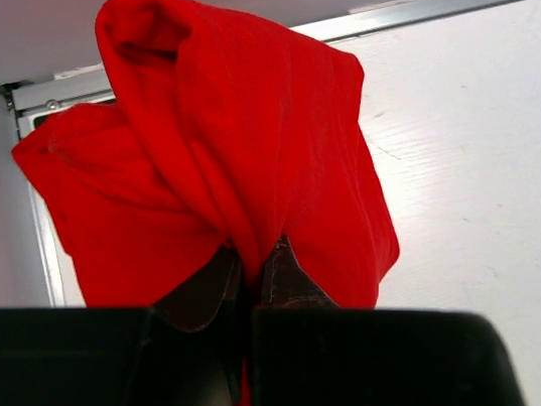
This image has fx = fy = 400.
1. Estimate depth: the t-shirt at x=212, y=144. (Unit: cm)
The depth is 12.1 centimetres.
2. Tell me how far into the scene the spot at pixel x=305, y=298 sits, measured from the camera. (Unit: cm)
It's 8.5 centimetres away.
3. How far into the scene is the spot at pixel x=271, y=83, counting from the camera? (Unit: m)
About 0.139 metres from the camera.
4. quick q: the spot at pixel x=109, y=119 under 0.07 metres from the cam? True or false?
False.
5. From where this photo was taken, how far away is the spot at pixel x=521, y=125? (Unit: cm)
The spot at pixel x=521, y=125 sits about 38.5 centimetres away.
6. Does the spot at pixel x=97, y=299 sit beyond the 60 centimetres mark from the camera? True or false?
False.
